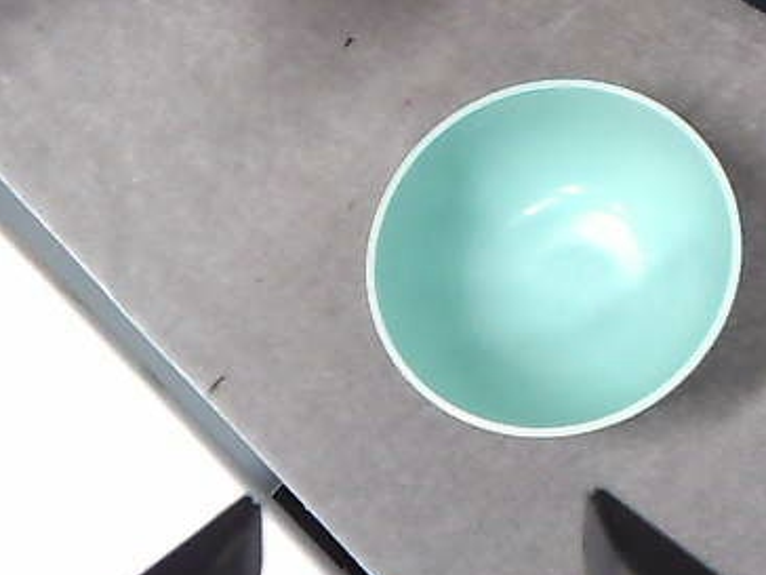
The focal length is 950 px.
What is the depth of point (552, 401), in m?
0.313
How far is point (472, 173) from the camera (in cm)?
33.8
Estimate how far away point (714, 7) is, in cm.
36.7
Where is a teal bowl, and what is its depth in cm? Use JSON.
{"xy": [554, 262], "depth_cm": 35.1}
